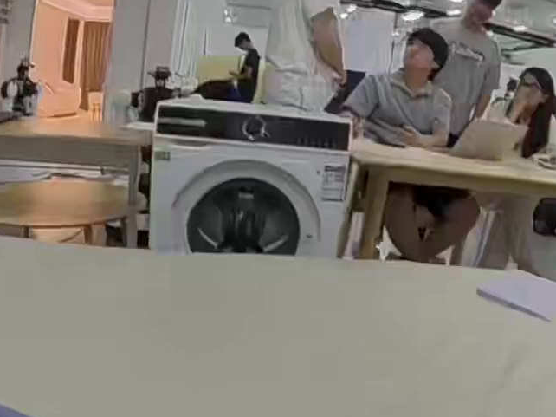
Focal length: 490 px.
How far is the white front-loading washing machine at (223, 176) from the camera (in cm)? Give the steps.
True size ~ 58.1 cm
Opposite edges: (150, 173), (347, 183)
Size in pixels = sqrt((347 - 150)**2 + (183 - 173)**2) = 197 px
Distance = focal length * true size / size in pixels = 490 * 58.1 / 197 = 144.5 cm
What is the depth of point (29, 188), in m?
1.82
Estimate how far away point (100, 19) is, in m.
5.65
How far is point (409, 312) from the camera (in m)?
0.80
